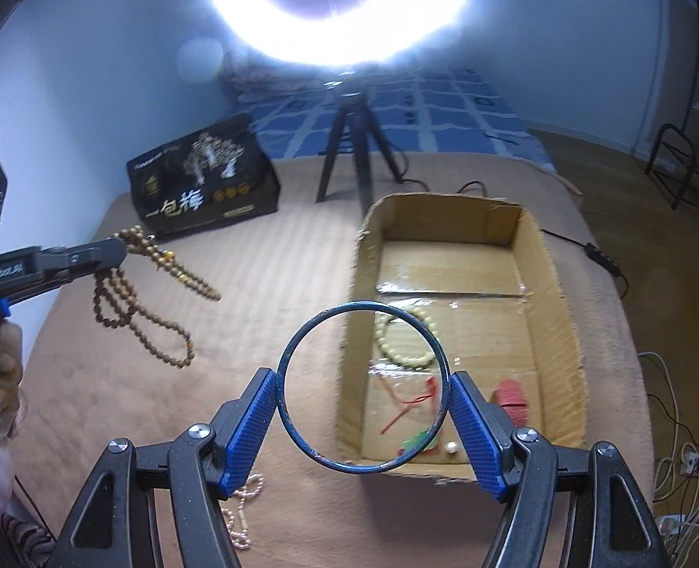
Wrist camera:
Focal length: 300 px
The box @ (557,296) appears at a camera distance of 0.213 meters.
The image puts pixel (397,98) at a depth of 0.764 meters.
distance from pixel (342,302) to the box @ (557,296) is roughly 0.210 meters
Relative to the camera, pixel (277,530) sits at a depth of 0.177 meters.
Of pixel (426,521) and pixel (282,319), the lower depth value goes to pixel (426,521).
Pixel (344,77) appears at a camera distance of 0.273 meters.
